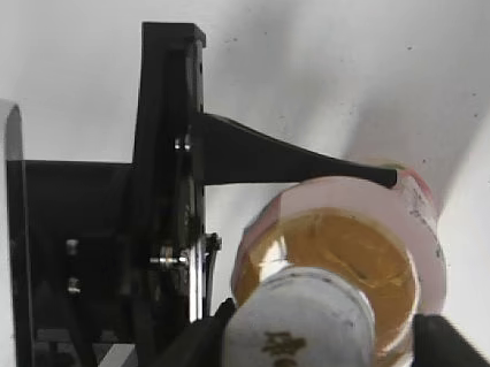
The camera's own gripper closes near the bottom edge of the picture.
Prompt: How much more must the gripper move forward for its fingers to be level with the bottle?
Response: About 29 mm.

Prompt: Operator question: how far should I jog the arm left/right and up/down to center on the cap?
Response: Left 4 mm, up 12 mm.

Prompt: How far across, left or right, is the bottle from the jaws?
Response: Right 6 mm.

